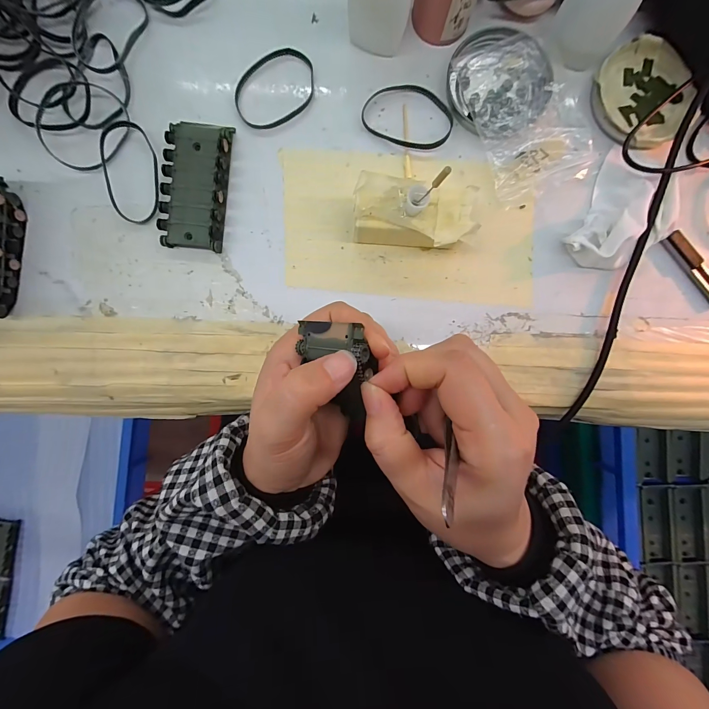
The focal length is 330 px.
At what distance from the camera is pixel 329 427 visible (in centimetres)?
20.9

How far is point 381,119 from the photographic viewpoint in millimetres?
254

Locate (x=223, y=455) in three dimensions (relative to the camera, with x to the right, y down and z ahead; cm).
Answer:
(-7.5, 5.8, 18.6)

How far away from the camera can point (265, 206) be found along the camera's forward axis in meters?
0.25

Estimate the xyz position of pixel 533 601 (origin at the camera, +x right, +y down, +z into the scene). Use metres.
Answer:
(0.094, 0.130, 0.171)

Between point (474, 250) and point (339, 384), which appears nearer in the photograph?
point (339, 384)

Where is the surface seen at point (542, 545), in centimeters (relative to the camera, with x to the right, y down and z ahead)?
(10.8, 11.0, 18.7)

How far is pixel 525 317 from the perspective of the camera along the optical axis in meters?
0.26

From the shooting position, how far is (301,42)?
25.1cm

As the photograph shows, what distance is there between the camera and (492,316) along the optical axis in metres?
0.26

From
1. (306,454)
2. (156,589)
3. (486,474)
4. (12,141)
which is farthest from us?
(12,141)

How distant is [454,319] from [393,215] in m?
0.09

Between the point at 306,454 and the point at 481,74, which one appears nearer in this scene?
the point at 306,454

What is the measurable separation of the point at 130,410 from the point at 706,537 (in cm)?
67.9

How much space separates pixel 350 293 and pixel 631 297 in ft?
0.72

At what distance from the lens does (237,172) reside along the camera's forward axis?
0.25m

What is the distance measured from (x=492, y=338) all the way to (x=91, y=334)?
1.010 feet

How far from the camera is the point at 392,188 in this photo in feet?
0.73

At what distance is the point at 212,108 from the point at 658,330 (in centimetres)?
38.8

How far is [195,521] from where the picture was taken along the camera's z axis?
0.681 ft

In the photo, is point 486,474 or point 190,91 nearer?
point 486,474

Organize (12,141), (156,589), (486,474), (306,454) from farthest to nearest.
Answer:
(12,141)
(156,589)
(306,454)
(486,474)

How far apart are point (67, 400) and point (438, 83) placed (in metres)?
0.38
